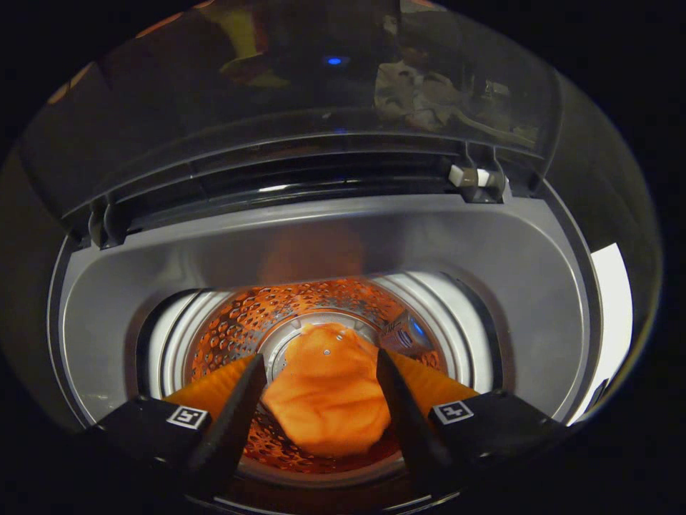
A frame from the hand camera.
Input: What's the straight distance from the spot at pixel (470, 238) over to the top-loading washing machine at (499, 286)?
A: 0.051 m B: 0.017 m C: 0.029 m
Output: A
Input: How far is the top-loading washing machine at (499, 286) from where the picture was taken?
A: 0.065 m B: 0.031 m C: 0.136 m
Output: C
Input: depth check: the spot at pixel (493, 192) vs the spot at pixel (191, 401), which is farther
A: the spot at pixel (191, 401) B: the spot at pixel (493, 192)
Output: B
